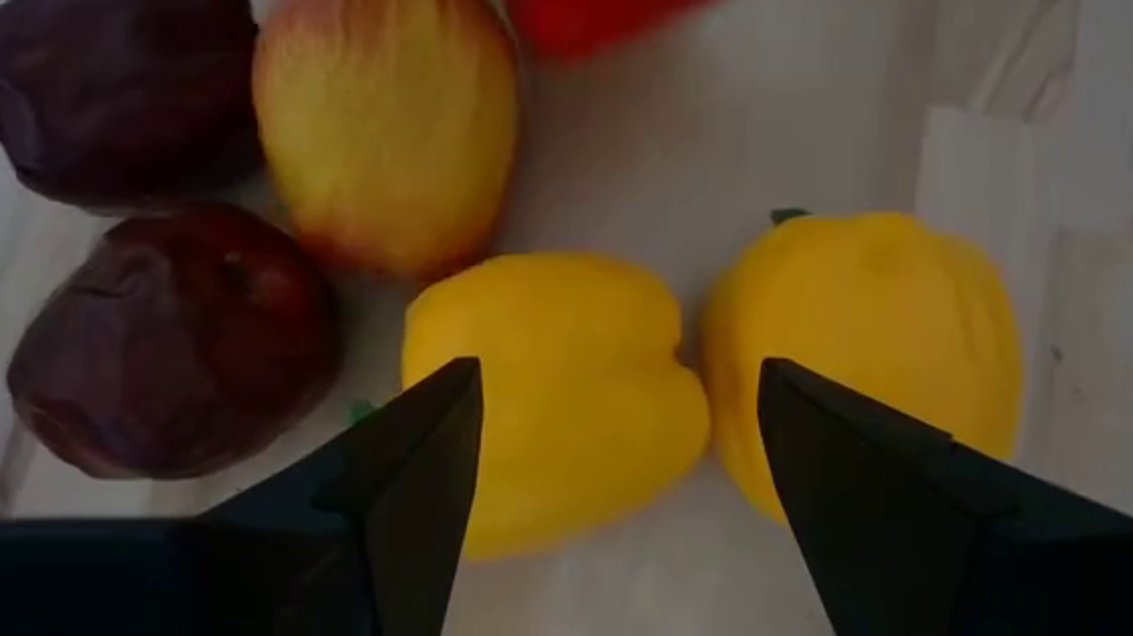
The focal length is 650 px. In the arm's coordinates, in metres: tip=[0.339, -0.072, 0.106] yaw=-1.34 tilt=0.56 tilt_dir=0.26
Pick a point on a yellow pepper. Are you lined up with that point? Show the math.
Yellow pepper: pixel (548, 391)
Where the gripper would land: (616, 400)
Gap right in the image ≈ -0.015 m
Gap up in the image ≈ 0.002 m
Image right, in the arm's axes = (cos(yaw), sin(yaw)) = (cos(-1.34), sin(-1.34)) = (0.229, -0.973)
Image up, in the arm's axes = (-sin(yaw), cos(yaw)) = (0.973, 0.229)
Move = gap right × image right + gap up × image up = -0.015 × (0.229, -0.973) + 0.002 × (0.973, 0.229) = (-0.001, 0.015) m
New position = tip + move = (0.339, -0.072) + (-0.001, 0.015) = (0.338, -0.057) m
Distance to move = √((-0.001)² + 0.015²) = 0.015 m
Lined up (within 0.02 m)? 0.015 < 0.02, so yes
